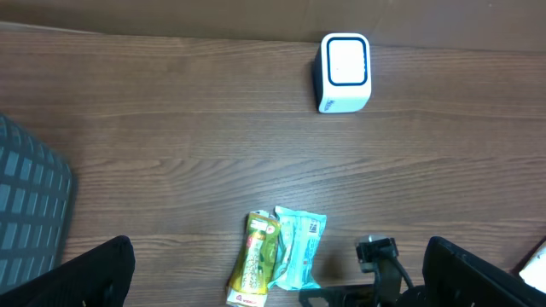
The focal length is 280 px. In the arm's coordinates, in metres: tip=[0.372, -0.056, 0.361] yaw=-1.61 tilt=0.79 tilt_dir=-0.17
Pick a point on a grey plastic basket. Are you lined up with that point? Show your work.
Grey plastic basket: pixel (37, 178)
Going straight down, the gripper lands at: (242, 248)
Offset right in the image ~ -0.252 m
Offset up in the image ~ 0.076 m
Image right, in the arm's axes = (cos(yaw), sin(yaw)) = (cos(-1.61), sin(-1.61)) = (-0.039, -0.999)
Image up, in the arm's axes = (-sin(yaw), cos(yaw)) = (0.999, -0.039)
Move = offset right * image right + offset up * image up = -0.252 * (-0.039, -0.999) + 0.076 * (0.999, -0.039) = (0.086, 0.249) m
Goal = tip + move = (0.372, -0.056) + (0.086, 0.249) = (0.458, 0.193) m
Length of the move = sqrt(0.086**2 + 0.249**2) = 0.263 m
Lined up (within 0.02 m)? 0.263 >= 0.02, so no
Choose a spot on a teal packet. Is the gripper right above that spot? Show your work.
Teal packet: pixel (302, 224)
Going straight down, the gripper lands at: (242, 248)
Offset right in the image ~ 0.094 m
Offset up in the image ~ 0.039 m
Image right, in the arm's axes = (cos(yaw), sin(yaw)) = (cos(-1.61), sin(-1.61)) = (-0.039, -0.999)
Image up, in the arm's axes = (-sin(yaw), cos(yaw)) = (0.999, -0.039)
Move = offset right * image right + offset up * image up = 0.094 * (-0.039, -0.999) + 0.039 * (0.999, -0.039) = (0.035, -0.095) m
Goal = tip + move = (0.372, -0.056) + (0.035, -0.095) = (0.407, -0.151) m
Length of the move = sqrt(0.035**2 + (-0.095)**2) = 0.101 m
Lined up (within 0.02 m)? 0.101 >= 0.02, so no
